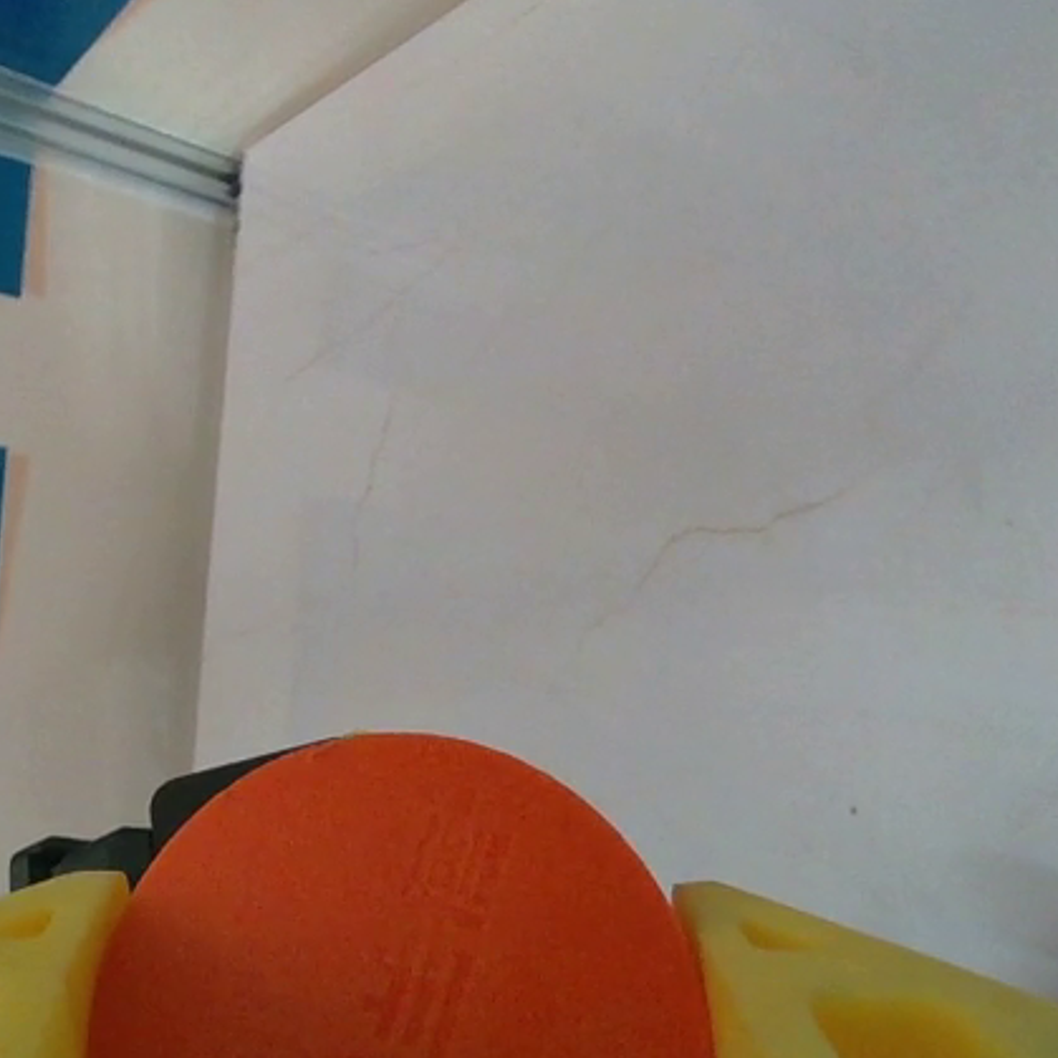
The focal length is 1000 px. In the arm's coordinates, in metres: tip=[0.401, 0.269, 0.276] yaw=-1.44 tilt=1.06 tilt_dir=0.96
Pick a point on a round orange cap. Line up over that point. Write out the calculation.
Round orange cap: pixel (402, 968)
Going straight down, the gripper lands: right of the picture
Gap right in the picture ≈ 0.016 m, after correcting for the viewing angle (in raw pixels, the point is left of the landing spot)
Gap up in the picture ≈ 0.001 m
Picture right, in the arm's axes = (cos(yaw), sin(yaw)) = (cos(-1.44), sin(-1.44)) = (0.130, -0.991)
Picture up, in the arm's axes = (-sin(yaw), cos(yaw)) = (0.991, 0.130)
Move = gap right * picture right + gap up * picture up = 0.016 * (0.130, -0.991) + 0.001 * (0.991, 0.130) = (0.003, -0.016) m
New position = tip + move = (0.401, 0.269) + (0.003, -0.016) = (0.404, 0.253) m
Distance to move = sqrt(0.003^2 + (-0.016)^2) = 0.016 m
Lined up to begin with (within 0.02 m)? 0.016 < 0.02, so yes
